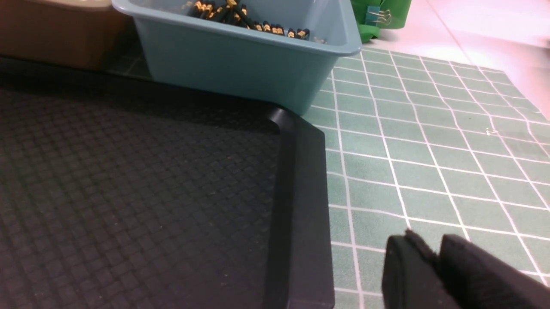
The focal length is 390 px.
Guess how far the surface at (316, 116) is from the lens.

~432 mm

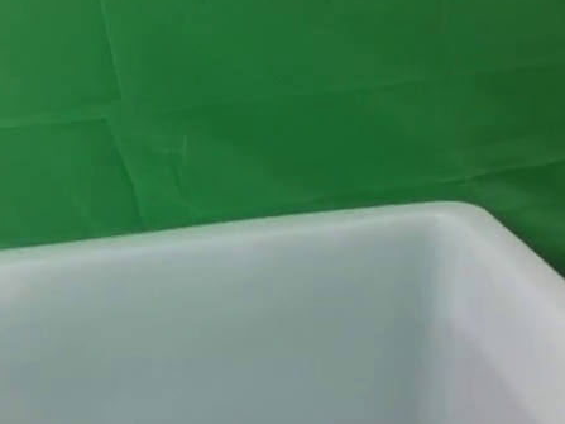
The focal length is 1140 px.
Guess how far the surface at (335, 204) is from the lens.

~653 mm

